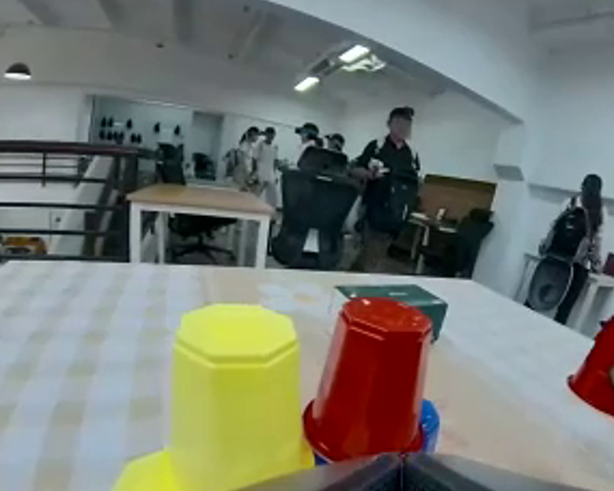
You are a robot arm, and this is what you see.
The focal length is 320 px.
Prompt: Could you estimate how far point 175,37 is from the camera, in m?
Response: Around 5.275 m.

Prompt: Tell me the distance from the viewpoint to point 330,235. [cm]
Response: Around 220.5 cm.

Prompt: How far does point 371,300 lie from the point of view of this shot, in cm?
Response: Around 17.1 cm.

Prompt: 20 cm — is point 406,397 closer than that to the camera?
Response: Yep.

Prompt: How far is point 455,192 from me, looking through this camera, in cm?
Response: Around 394.5 cm.

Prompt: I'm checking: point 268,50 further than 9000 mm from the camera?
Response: Nope.

